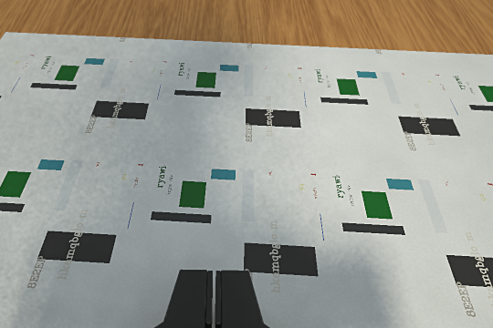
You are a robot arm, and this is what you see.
<question>How far ahead along the tool axis is the sheet of paper seen at (229, 170) from the TCP? Roughly is fine.</question>
<answer>51 millimetres</answer>
<question>What lateral offset separates the sheet of paper seen at (229, 170) from the gripper's fingertips? Roughly is fine.</question>
<answer>right 6 millimetres</answer>
<question>Given the wrist camera frame, should the end effector be moved up or down to point directly at the sheet of paper seen at (229, 170)?</question>
<answer>up</answer>
